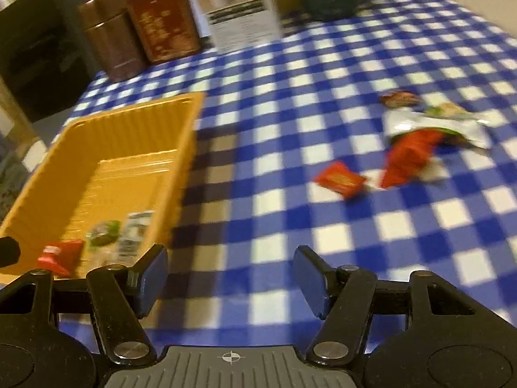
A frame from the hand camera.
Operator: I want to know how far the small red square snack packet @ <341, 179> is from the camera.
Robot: 29.8 cm.
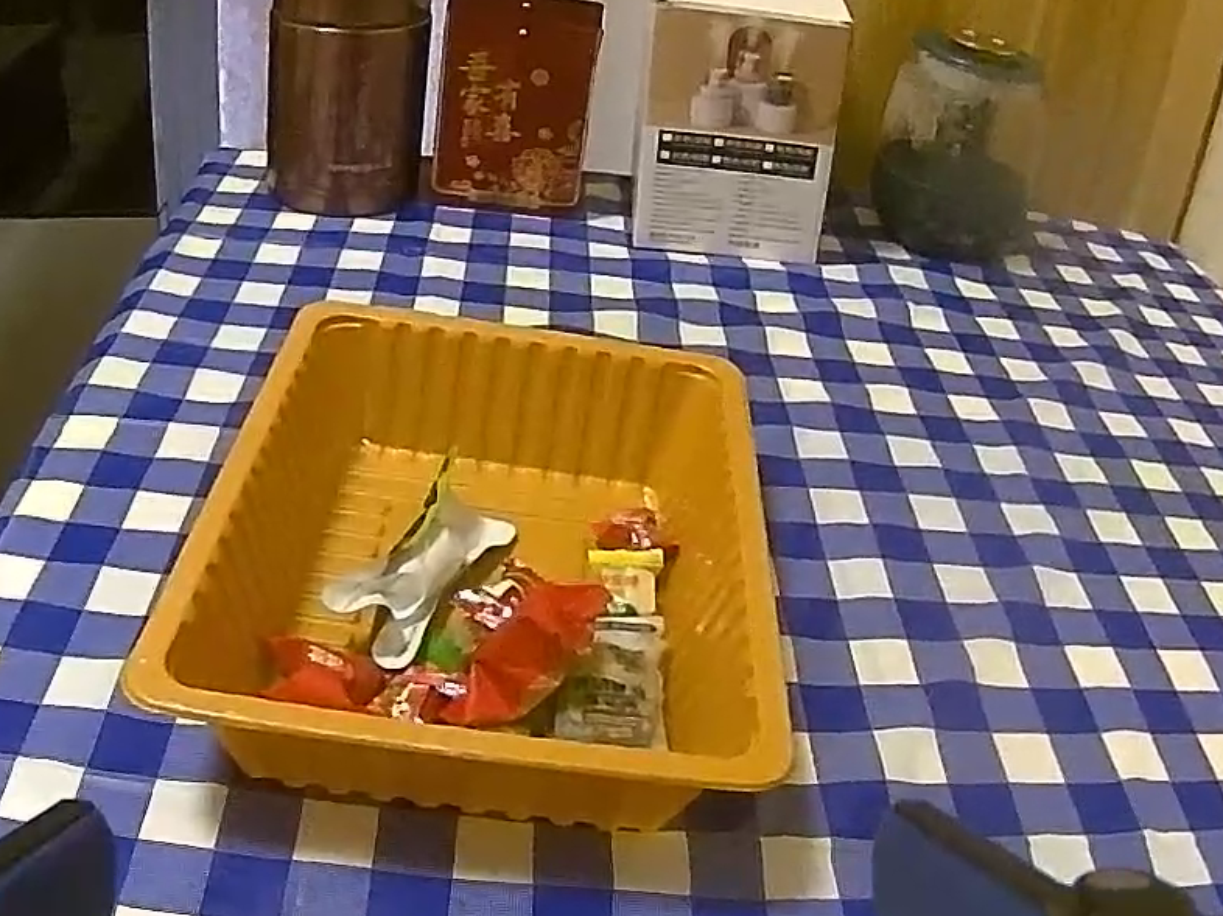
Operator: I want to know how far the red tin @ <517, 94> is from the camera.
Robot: 77.1 cm.
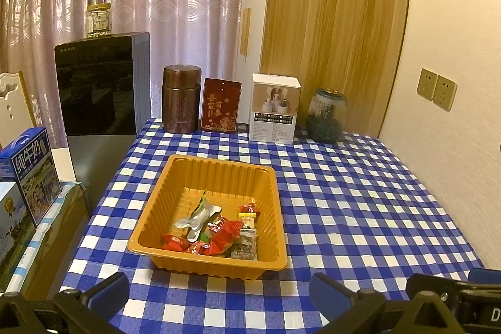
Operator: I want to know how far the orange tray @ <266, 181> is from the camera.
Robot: 54.3 cm.
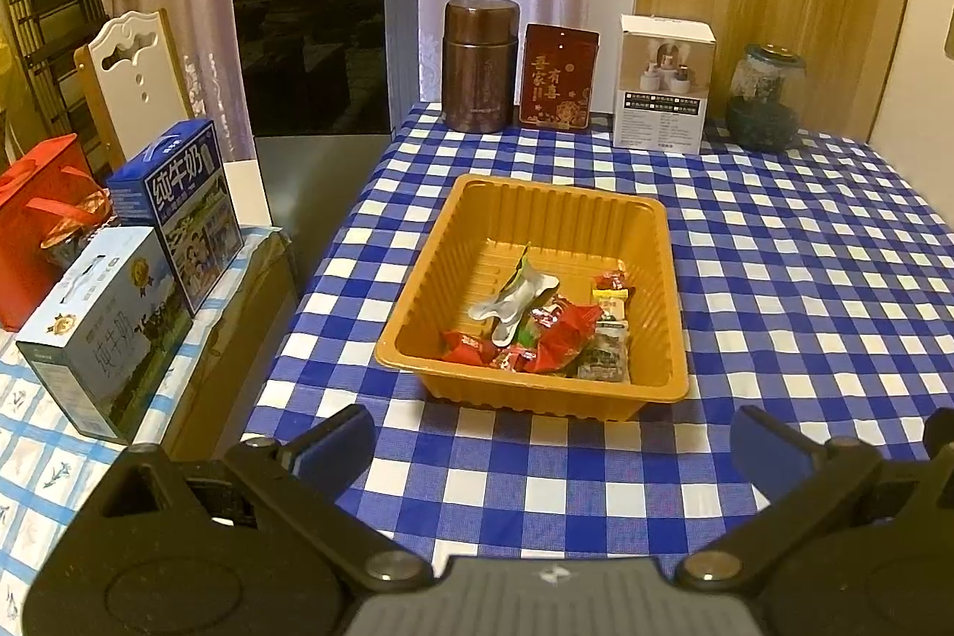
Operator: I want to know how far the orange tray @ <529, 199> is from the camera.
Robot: 56.1 cm.
